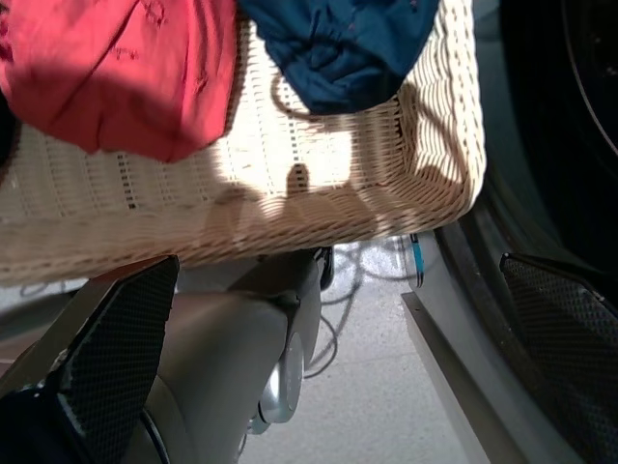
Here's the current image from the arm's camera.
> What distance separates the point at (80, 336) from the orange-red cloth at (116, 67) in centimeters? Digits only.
20.7
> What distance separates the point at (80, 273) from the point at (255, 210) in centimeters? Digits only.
12.2
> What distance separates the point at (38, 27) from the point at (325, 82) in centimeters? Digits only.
16.7
